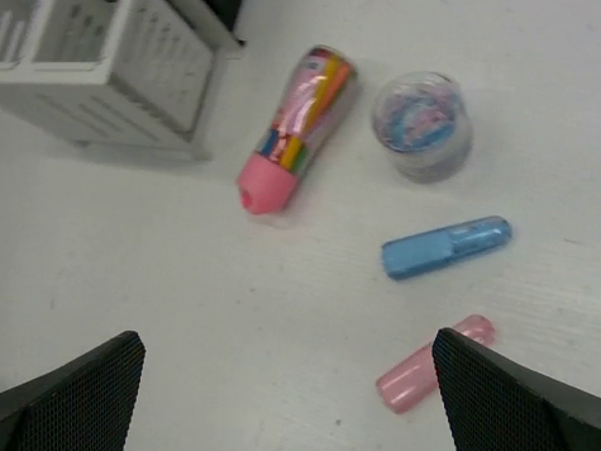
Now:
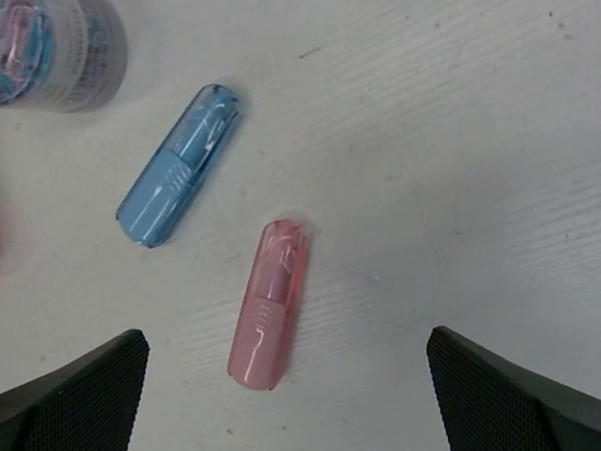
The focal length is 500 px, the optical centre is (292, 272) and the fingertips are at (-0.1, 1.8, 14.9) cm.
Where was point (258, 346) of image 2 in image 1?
[408, 376]
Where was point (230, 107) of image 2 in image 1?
[503, 237]
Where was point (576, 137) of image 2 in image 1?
out of view
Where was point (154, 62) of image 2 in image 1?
[474, 184]
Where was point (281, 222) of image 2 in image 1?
[484, 319]
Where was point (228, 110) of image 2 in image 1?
[500, 237]
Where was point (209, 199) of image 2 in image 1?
[445, 276]
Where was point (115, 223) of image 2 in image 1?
[379, 249]
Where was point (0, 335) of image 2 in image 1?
[238, 257]
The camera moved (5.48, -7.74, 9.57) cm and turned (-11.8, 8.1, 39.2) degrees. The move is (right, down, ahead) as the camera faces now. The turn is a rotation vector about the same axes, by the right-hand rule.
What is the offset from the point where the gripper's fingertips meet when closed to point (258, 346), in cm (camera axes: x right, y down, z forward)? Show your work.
Same point in image 1: (408, 376)
Lens distortion: small
With the camera's turn undone = (408, 376) rotated by (11.8, -8.1, -39.2) degrees = (344, 208)
Parallax in y = 208 − 346 = -138 px
Pixels from centre = 208 − 272 = -64 px
Depth = (focal length × move down − pixels from centre × move ahead) ÷ parallax = (500 × (-7.74) − (-64) × 9.57) ÷ (-138) = (-3870 − (-612.48)) ÷ (-138) = -3257.52 ÷ (-138) = 23.6 cm
Right of the camera = (x − centre x) × depth ÷ focal length = (258 − 292) × 23.6 ÷ 500 = -1.6 cm
Down from the camera = (y − centre y) × depth ÷ focal length = (346 − 272) × 23.6 ÷ 500 = 3.5 cm
Offset = (right, down, depth) − fingertips = (-1.6, 3.5, 23.6) − (-0.1, 1.8, 14.9) = (-1.5, 1.7, 8.7) cm
Would closing now pinch that exact spot? no
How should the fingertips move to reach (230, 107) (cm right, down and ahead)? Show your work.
Same point in image 1: (503, 237)
Lens distortion: small
With the camera's turn undone = (503, 237) rotated by (11.8, -8.1, -39.2) degrees = (335, 35)
Parallax in x = 335 − 230 = 105 px
Pixels from centre = 335 − 292 = 43 px
Depth = (focal length × move right − pixels from centre × move ahead) ÷ parallax = (500 × 5.48 − 43 × 9.57) ÷ 105 = (2740 − 411.51) ÷ 105 = 2328.49 ÷ 105 = 22.2 cm
Right of the camera = (x − centre x) × depth ÷ focal length = (230 − 292) × 22.2 ÷ 500 = -2.8 cm
Down from the camera = (y − centre y) × depth ÷ focal length = (107 − 272) × 22.2 ÷ 500 = -7.3 cm
Offset = (right, down, depth) − fingertips = (-2.8, -7.3, 22.2) − (-0.1, 1.8, 14.9) = (-2.7, -9.1, 7.3) cm
Would closing now pinch that exact spot? no
